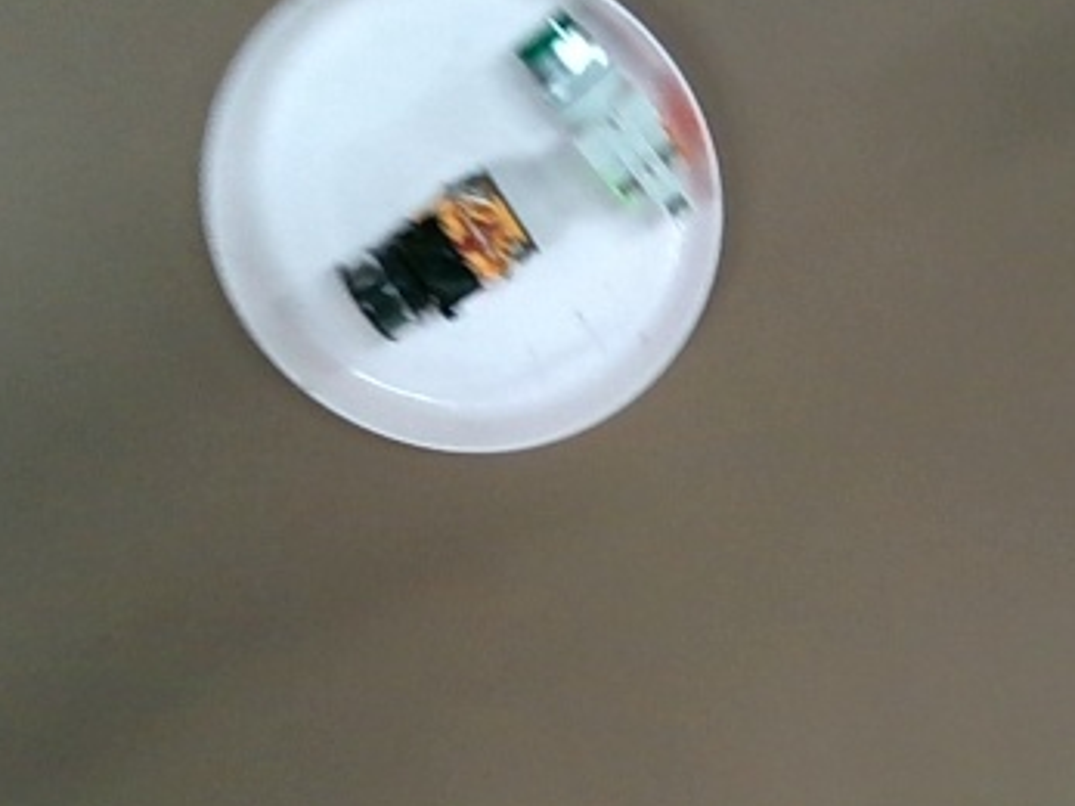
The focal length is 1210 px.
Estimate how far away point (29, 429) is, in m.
0.456
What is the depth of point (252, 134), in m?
0.425
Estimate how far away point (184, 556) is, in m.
0.490
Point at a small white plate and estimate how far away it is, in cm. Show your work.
Location: (379, 85)
Edge pixels: (202, 196), (720, 196)
Apparent size = 720 - 202 = 518 px
True size ≈ 18.8 cm
Depth = focal length × true size / apparent size = 1210 × 18.8 / 518 = 43.9 cm
